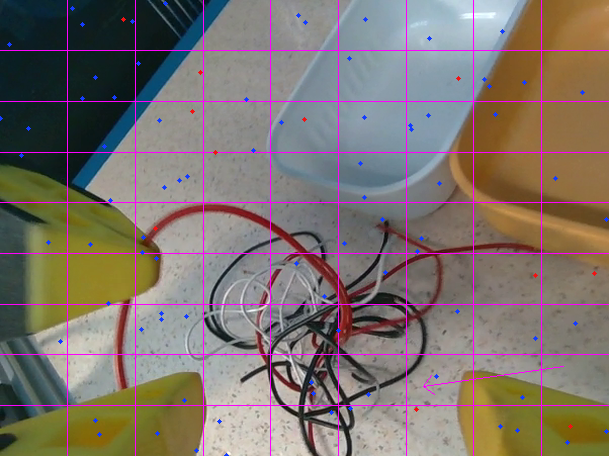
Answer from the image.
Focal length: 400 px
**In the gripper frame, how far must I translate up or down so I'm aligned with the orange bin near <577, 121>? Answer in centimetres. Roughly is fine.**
Up 3 centimetres.

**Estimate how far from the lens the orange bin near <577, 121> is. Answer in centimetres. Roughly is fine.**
29 centimetres.

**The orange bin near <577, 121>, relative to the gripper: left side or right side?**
Right.

